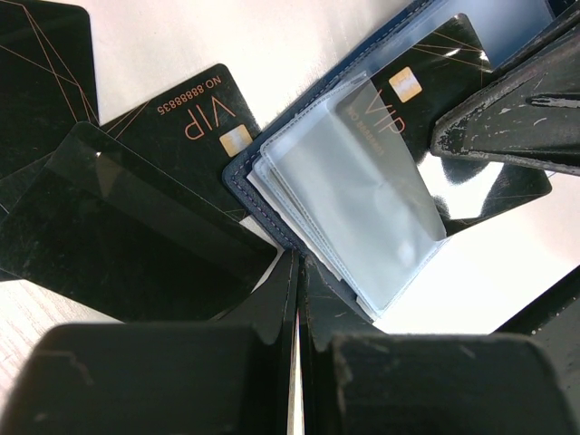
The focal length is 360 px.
Looking at the spot at 130,199 and the spot at 397,179, the one further back is the spot at 397,179.
Measured from the camera, the spot at 108,53 is 111mm away.
Looking through the camera, the spot at 93,214 is about 118mm away.
The real-world distance between the spot at 397,179 and the spot at 439,117 is approximately 31mm.
Between the spot at 400,317 and the spot at 158,124, the one that lies farther from the camera is the spot at 400,317.
The straight-line distance between the spot at 158,124 and the spot at 130,199 is 27mm.
From the lens, the spot at 439,117 is about 146mm away.
The spot at 400,317 lies at a distance from the spot at 108,53 of about 170mm.
